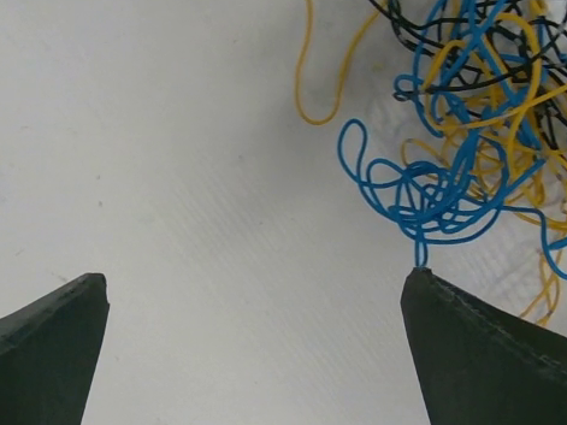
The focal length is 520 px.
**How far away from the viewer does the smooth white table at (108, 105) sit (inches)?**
11.0 in.

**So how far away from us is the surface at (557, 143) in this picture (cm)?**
It's roughly 21.1 cm from the lens.

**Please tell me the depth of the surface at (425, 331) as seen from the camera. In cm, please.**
Estimated at 13.0 cm.

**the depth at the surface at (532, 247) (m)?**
0.234 m or so.

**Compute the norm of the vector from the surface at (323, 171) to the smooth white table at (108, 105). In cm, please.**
approx 12.3 cm

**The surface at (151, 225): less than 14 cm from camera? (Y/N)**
N.

